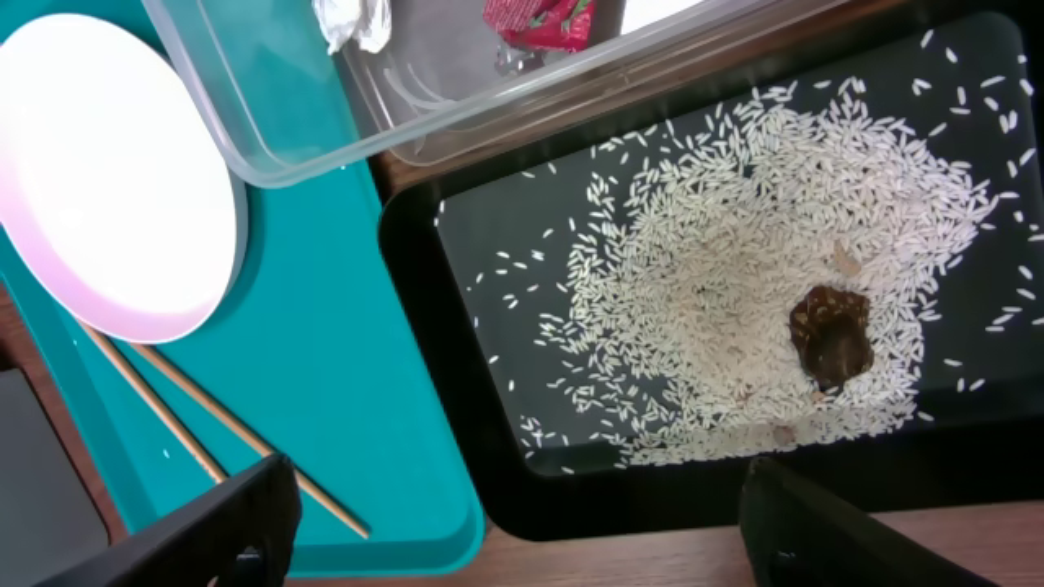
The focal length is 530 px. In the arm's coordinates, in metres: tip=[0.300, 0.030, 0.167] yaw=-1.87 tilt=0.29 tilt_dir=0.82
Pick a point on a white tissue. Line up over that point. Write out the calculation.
White tissue: pixel (343, 23)
Where the gripper would land: (611, 260)
Gap right in the picture ≈ -0.119 m
Gap up in the picture ≈ 0.104 m
Picture right, in the arm's axes = (cos(yaw), sin(yaw)) = (cos(-1.87), sin(-1.87)) = (-0.295, -0.956)
Picture up, in the arm's axes = (-sin(yaw), cos(yaw)) = (0.956, -0.295)
Move = gap right × picture right + gap up × picture up = -0.119 × (-0.295, -0.956) + 0.104 × (0.956, -0.295) = (0.135, 0.083) m
Target = tip + move = (0.300, 0.030) + (0.135, 0.083) = (0.435, 0.113) m
Distance to move = √(0.135² + 0.083²) = 0.158 m
Lined up before the move (within 0.02 m)? 0.158 ≥ 0.02, so no
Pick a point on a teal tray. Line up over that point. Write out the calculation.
Teal tray: pixel (302, 353)
Where the gripper would land: (611, 260)
Gap right in the picture ≈ -0.184 m
Gap up in the picture ≈ -0.072 m
Picture right, in the arm's axes = (cos(yaw), sin(yaw)) = (cos(-1.87), sin(-1.87)) = (-0.295, -0.956)
Picture up, in the arm's axes = (-sin(yaw), cos(yaw)) = (0.956, -0.295)
Move = gap right × picture right + gap up × picture up = -0.184 × (-0.295, -0.956) + (-0.072) × (0.956, -0.295) = (-0.015, 0.197) m
Target = tip + move = (0.300, 0.030) + (-0.015, 0.197) = (0.285, 0.227) m
Distance to move = √((-0.015)² + 0.197²) = 0.198 m
Lined up before the move (within 0.02 m)? 0.198 ≥ 0.02, so no
